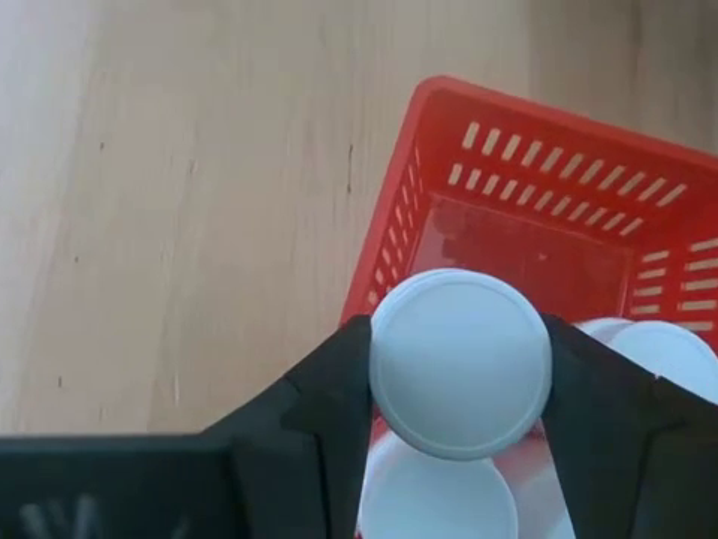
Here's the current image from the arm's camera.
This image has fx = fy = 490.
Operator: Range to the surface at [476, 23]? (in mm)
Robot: Seen from the camera, the surface at [476, 23] lies at a depth of 209 mm.
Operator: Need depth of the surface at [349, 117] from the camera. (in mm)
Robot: The distance between the lens and the surface at [349, 117] is 203 mm.
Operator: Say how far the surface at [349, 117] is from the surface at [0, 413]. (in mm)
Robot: The direct distance between the surface at [349, 117] and the surface at [0, 413] works out to 171 mm.
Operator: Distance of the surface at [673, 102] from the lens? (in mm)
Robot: The surface at [673, 102] is at a depth of 199 mm.
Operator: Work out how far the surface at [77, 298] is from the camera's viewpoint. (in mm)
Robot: In this image, the depth of the surface at [77, 298] is roughly 192 mm.
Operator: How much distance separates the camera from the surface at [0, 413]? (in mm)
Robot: Along the camera's viewing axis, the surface at [0, 413] is 185 mm out.
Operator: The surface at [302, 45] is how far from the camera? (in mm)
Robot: Along the camera's viewing axis, the surface at [302, 45] is 209 mm out.
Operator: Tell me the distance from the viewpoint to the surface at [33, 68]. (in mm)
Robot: Along the camera's viewing axis, the surface at [33, 68] is 211 mm out.
